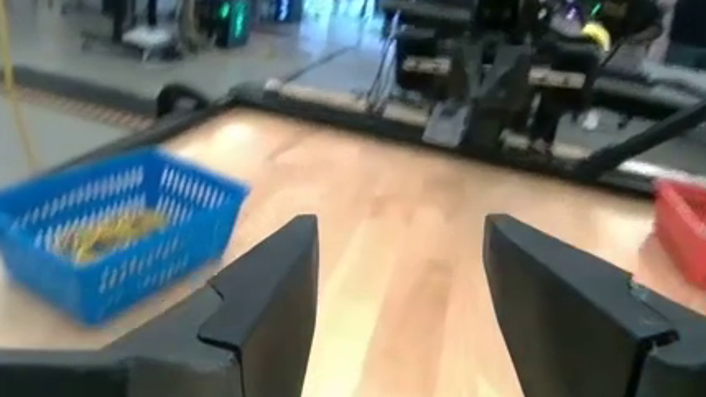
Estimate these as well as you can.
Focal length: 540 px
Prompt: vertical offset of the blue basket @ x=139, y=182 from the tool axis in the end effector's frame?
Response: Down: 118 millimeters

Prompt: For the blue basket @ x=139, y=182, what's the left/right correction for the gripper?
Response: Left: 191 millimeters

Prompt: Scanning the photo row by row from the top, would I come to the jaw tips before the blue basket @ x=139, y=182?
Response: No

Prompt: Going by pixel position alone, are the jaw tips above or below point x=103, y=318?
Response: Above

